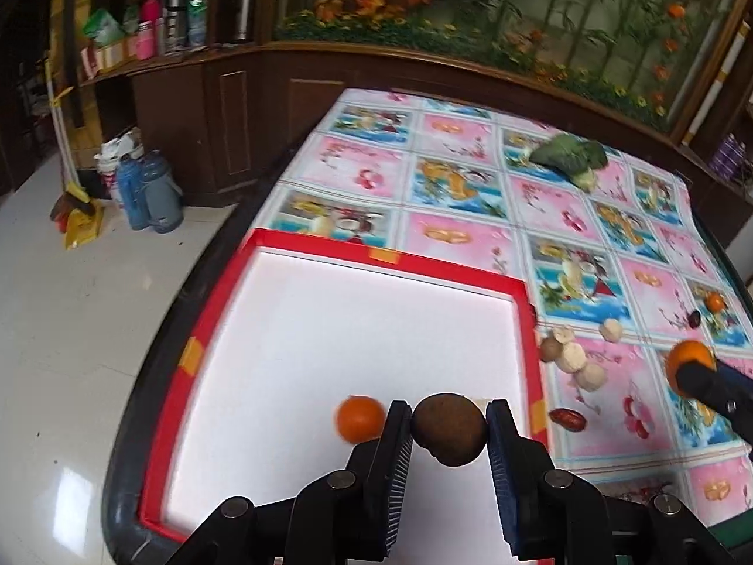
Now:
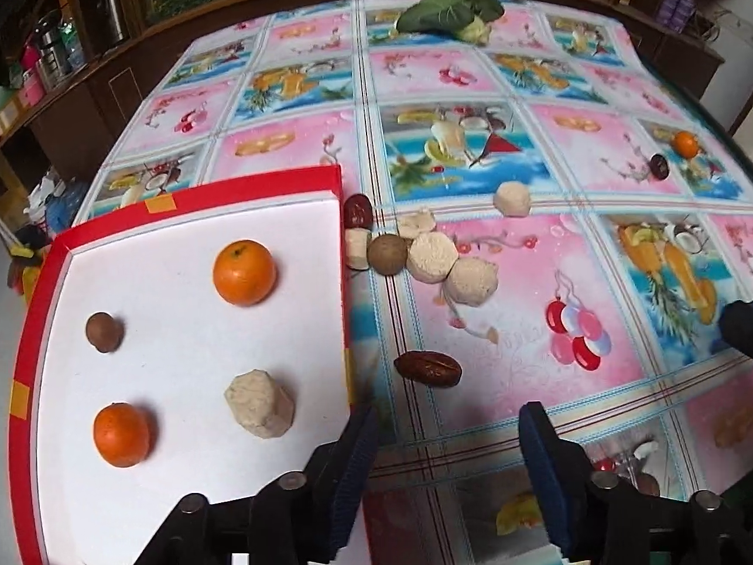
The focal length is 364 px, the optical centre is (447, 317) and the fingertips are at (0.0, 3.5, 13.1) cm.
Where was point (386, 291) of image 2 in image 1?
[544, 370]
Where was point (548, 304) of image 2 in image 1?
[625, 398]
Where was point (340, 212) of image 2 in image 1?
[527, 315]
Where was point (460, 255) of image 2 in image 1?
[586, 360]
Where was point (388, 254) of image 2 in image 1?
[552, 350]
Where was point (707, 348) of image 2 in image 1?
[706, 440]
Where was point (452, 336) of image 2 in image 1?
[577, 405]
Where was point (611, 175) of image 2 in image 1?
[664, 322]
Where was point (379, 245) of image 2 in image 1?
[548, 343]
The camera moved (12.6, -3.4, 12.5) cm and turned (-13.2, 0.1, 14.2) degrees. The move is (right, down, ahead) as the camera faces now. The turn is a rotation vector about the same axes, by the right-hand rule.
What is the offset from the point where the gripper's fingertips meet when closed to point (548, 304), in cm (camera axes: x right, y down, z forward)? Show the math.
Same point in image 1: (625, 398)
Lens distortion: too large to triangulate
Depth by eye: about 21.6 cm
Right of the camera: about 6.2 cm
Down from the camera: about -0.8 cm
Offset = (right, down, depth) - fingertips = (6.2, -0.8, 21.6) - (0.0, 3.5, 13.1) = (6.2, -4.3, 8.5) cm
Is that point where the fingertips would close? no
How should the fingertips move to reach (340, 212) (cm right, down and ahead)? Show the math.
Same point in image 1: (527, 315)
Lens distortion: small
Without the rotation = (527, 315) rotated by (13.2, -0.1, -14.2) degrees = (515, 210)
Disparity in x = 515 - 340 = 175 px
Pixels from centre = 515 - 447 = 68 px
Depth = (focal length * move right - pixels from centre * move ahead) / disparity = (364 * 12.6 - 68 * 12.5) / 175 = (4586.4 - 850) / 175 = 3736.4 / 175 = 21.4 cm
Right of the camera: about -6.7 cm
Down from the camera: about -6.6 cm
Offset = (right, down, depth) - fingertips = (-6.7, -6.6, 21.4) - (0.0, 3.5, 13.1) = (-6.7, -10.1, 8.3) cm
Is that point where the fingertips would close? no
